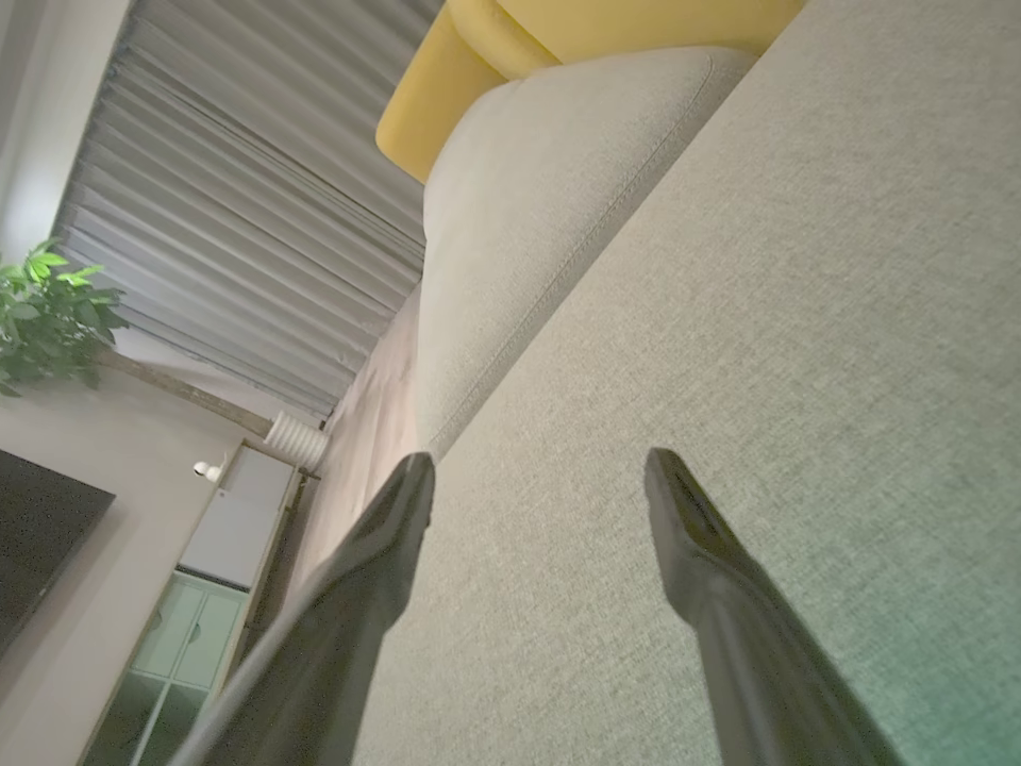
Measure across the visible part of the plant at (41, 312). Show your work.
True size ≈ 65.8 cm
Opposite edges: (20, 264), (72, 381)
Size in the image = sqrt((72 - 20)^2 + (381 - 264)^2) = 128 px
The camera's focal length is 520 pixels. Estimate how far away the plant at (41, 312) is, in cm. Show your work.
Depth = focal length * true size / size in the image = 520 * 65.8 / 128 = 267.3 cm
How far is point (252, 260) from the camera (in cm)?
346.4
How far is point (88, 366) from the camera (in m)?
2.94
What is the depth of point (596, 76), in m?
0.68
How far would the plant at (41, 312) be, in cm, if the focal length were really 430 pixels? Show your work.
Depth = focal length * true size / size in the image = 430 * 65.8 / 128 = 221.0 cm
